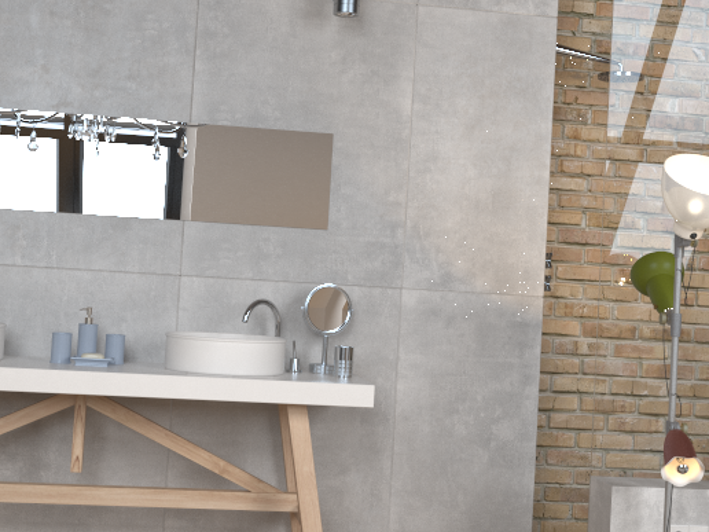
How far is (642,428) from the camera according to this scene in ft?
14.0

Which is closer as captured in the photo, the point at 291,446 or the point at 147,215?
the point at 291,446

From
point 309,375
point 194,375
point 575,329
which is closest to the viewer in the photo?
point 194,375

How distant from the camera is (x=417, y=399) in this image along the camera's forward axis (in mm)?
4810

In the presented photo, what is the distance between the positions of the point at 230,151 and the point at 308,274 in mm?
563

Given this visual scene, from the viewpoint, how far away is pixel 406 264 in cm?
480

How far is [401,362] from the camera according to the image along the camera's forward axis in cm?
480

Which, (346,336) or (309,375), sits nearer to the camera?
(309,375)

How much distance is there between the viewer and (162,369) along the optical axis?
14.3 ft

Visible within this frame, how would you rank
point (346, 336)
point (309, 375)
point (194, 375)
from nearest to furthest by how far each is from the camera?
point (194, 375)
point (309, 375)
point (346, 336)

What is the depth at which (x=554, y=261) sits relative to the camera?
17.5 feet

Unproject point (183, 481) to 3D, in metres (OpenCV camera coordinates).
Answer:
(-0.65, 0.82, 4.67)

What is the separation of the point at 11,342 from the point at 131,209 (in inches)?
26.3

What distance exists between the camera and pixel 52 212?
4602mm

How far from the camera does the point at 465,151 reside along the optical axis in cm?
485

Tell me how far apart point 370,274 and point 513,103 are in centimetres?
90

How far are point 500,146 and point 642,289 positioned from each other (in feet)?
3.30

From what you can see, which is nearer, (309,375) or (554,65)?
(309,375)

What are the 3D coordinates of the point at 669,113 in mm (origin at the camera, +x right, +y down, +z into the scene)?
(1116, -540, 4309)

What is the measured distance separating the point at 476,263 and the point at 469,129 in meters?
0.53

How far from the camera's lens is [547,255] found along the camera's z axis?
514 centimetres

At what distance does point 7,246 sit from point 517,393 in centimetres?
206

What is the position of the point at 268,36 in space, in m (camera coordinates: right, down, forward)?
(-0.34, -0.90, 4.73)
